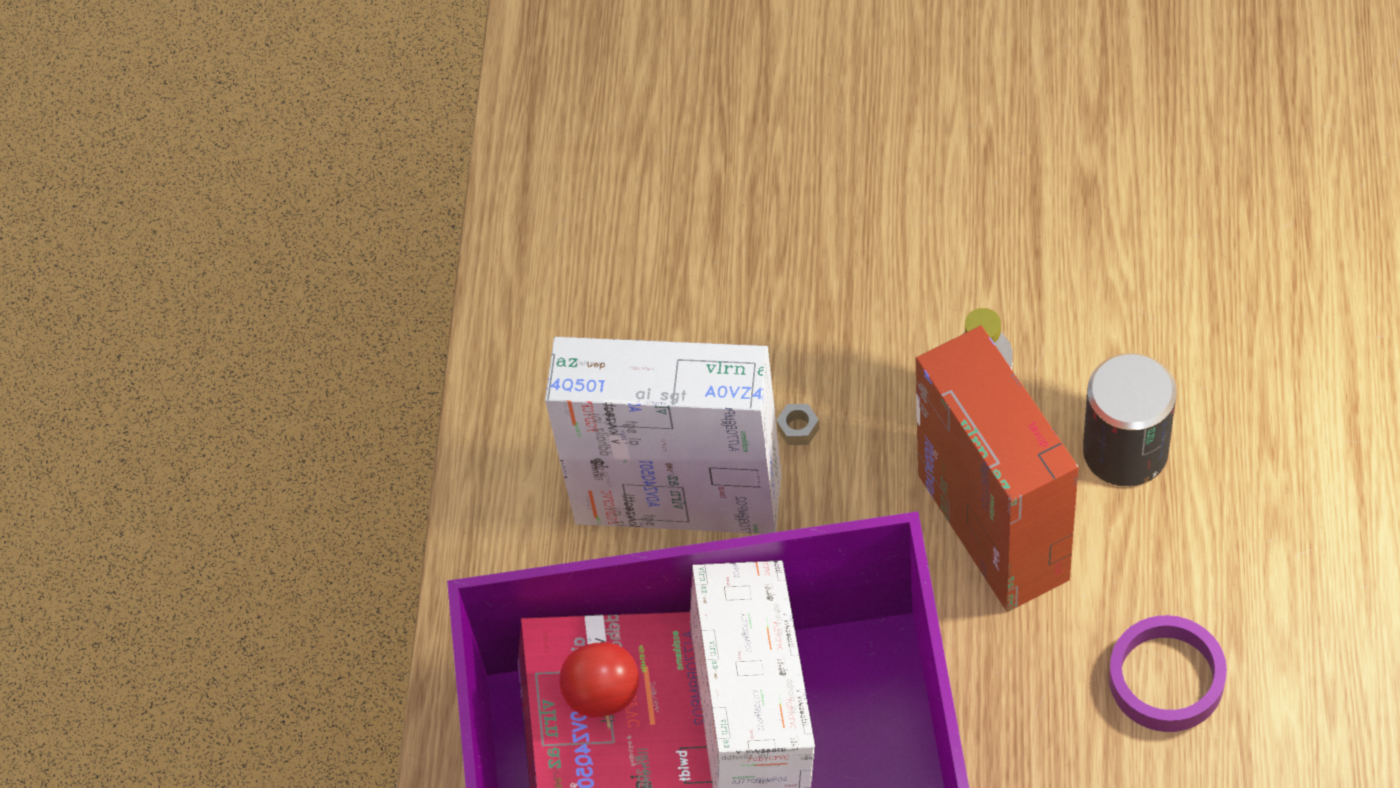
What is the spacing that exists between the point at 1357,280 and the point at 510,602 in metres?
0.82

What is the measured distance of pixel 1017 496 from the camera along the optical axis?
7.456ft

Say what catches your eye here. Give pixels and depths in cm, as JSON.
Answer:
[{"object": "can", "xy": [1128, 419], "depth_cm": 240.5}, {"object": "box", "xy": [750, 677], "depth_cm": 222.7}]

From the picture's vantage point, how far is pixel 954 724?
221.5 centimetres

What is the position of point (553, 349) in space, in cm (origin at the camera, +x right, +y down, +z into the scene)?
(-11.9, -3.6, 235.5)

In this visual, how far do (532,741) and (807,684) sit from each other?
0.879 feet

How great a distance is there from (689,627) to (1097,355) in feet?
1.55

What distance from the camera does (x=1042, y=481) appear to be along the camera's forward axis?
227.8 centimetres

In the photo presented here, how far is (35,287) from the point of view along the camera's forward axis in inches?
150.39

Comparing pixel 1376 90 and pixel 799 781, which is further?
pixel 1376 90

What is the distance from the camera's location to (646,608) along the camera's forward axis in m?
2.38

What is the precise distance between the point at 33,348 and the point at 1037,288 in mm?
1655

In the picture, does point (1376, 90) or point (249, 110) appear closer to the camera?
point (1376, 90)

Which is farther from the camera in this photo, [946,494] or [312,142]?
[312,142]

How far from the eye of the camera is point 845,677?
95.44 inches

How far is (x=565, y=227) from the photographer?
8.779 feet

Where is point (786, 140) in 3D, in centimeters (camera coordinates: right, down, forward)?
(8.1, -23.7, 270.6)

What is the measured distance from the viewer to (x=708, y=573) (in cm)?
231.2
